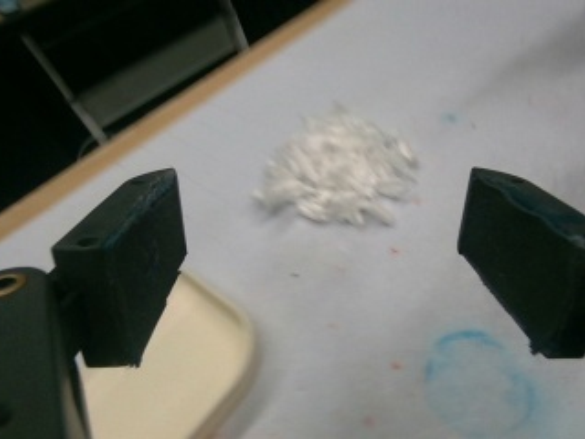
Seen from the camera, the point at (97,381) lies at a depth of 24.0 centimeters.
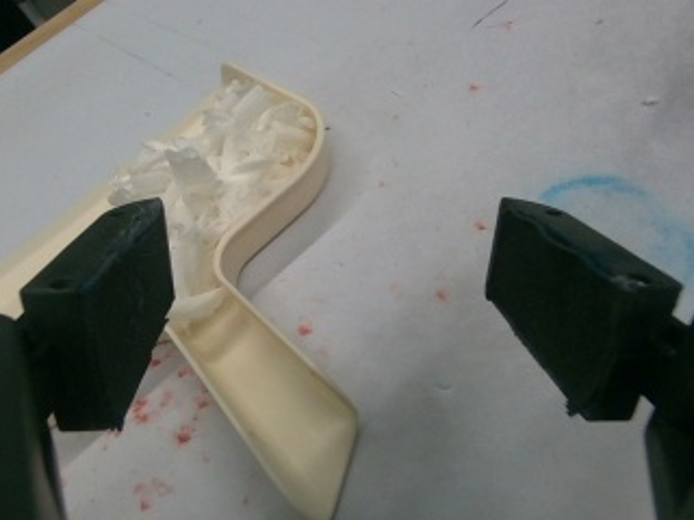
Seen from the camera, the point at (523,196) lies at a depth of 16.9 centimeters.
